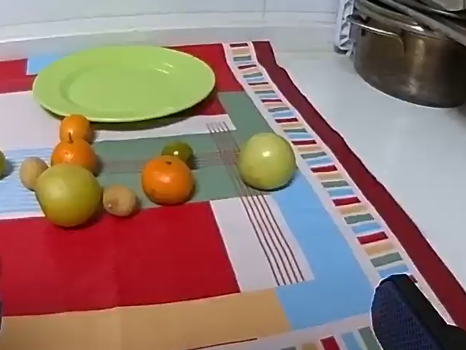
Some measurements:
- Width of the green apple @ <268, 165> please. Give it in cm. Answer in a sentence.
- The green apple @ <268, 165> has a width of 4.9 cm.
- Camera distance of the green apple @ <268, 165> (cm)? Answer in a sentence.
- The scene depth at the green apple @ <268, 165> is 36.8 cm.
- Identify whichever of the green plate and the colourful patterned cloth lies farther from the camera. Answer in a sentence.
- In this photo, of the green plate and the colourful patterned cloth, the more distant one is the green plate.
